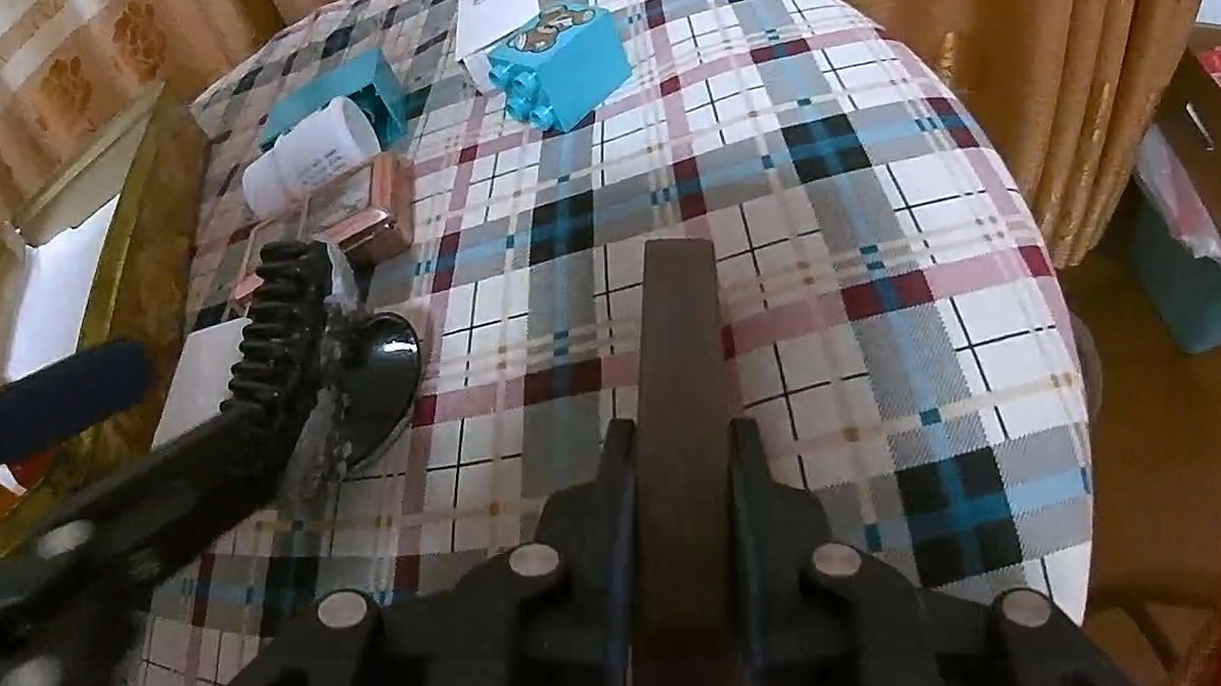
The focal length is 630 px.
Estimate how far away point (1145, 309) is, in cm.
73.8
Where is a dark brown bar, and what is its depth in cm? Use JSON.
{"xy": [682, 431], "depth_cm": 10.7}
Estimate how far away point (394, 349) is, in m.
0.161
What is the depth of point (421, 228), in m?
0.209
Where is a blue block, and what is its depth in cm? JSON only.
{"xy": [557, 67], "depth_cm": 20.8}
